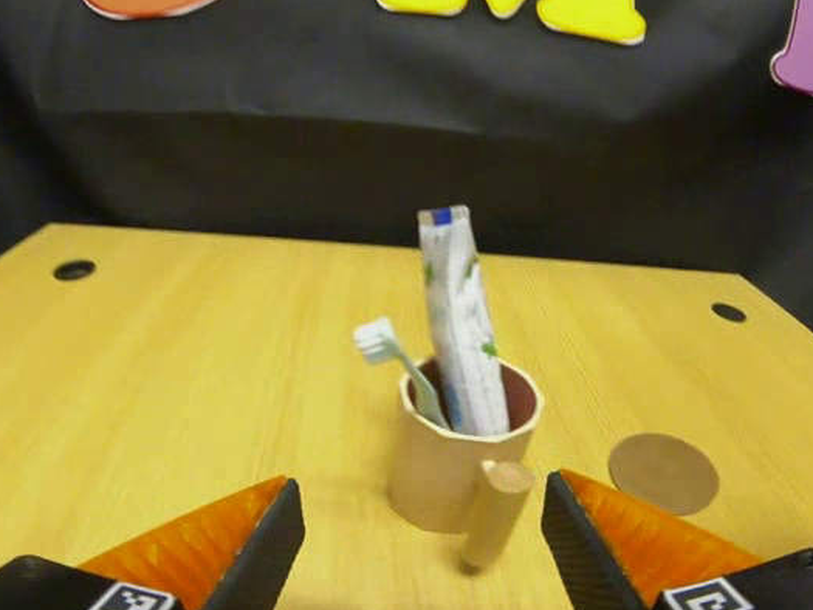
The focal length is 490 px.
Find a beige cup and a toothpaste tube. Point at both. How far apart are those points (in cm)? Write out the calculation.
Beige cup: pixel (432, 472), depth ≈ 21.7 cm
Toothpaste tube: pixel (454, 287), depth ≈ 21.6 cm
Offset across the image ≈ 10.0 cm
Depth offset = 21.7 − 21.6 = 0.1 cm
Straight-line distance = √(offset across the image² + depth offset²) = √(10.0² + 0.1²) = 10.0 cm
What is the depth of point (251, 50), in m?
0.502
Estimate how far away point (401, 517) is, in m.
0.253
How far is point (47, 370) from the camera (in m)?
0.300
